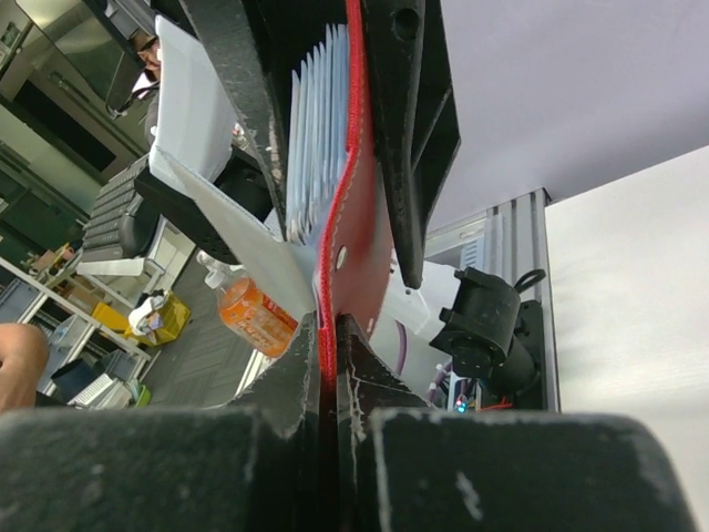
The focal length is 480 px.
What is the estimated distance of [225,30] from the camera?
14.8 centimetres

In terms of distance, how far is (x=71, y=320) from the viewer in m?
3.409

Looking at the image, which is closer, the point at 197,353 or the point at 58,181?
the point at 197,353

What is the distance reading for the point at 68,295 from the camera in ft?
13.030

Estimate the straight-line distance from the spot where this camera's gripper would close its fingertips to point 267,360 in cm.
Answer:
77.3

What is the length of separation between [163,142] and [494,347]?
0.339 meters

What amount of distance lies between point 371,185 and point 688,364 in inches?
16.75

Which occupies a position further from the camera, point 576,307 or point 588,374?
point 576,307

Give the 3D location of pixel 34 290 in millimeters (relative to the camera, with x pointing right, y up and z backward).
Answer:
(-2313, -180, -3348)

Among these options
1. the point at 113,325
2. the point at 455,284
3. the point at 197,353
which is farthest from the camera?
the point at 113,325

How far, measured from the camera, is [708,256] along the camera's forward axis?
0.488 metres

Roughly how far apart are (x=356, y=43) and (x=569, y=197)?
2.176 feet

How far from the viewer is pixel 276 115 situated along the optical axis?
0.501 ft

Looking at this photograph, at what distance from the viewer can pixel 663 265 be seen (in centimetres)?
51.4

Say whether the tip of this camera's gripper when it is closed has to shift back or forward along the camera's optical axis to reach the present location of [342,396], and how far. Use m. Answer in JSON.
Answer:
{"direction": "back", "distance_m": 0.065}

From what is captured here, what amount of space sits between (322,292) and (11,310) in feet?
12.949

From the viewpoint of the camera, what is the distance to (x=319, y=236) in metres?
0.141

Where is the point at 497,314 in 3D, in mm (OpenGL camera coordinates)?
(133, -45, -450)

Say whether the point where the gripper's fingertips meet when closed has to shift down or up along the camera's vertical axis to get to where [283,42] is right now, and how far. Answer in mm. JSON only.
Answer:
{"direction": "up", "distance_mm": 89}

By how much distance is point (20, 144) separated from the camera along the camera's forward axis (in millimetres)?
4473

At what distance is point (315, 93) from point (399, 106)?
0.026 metres

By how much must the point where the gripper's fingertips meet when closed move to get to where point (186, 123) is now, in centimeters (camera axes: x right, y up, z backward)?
(-11.9, 12.5, -20.7)

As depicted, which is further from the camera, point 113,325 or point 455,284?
point 113,325

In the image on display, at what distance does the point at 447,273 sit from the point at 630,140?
1.200ft

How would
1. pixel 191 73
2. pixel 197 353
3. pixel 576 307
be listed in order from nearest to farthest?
1. pixel 191 73
2. pixel 576 307
3. pixel 197 353

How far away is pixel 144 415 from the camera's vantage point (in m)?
0.033

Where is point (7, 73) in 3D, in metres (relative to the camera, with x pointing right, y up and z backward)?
(-3.260, 1.805, -4.329)
